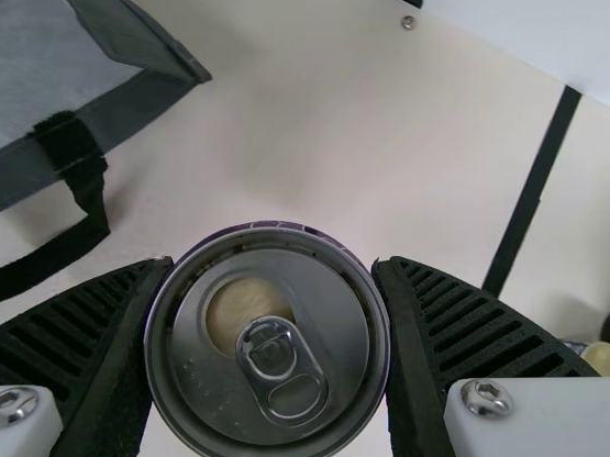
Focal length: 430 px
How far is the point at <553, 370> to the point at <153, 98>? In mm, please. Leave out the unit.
247
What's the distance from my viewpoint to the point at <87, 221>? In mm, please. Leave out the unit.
342
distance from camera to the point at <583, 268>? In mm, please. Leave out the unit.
384
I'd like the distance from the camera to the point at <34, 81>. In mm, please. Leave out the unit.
243
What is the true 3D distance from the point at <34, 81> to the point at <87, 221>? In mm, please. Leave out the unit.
127
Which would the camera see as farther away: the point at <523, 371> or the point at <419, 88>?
point at <419, 88>
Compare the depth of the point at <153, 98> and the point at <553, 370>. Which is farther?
point at <153, 98>
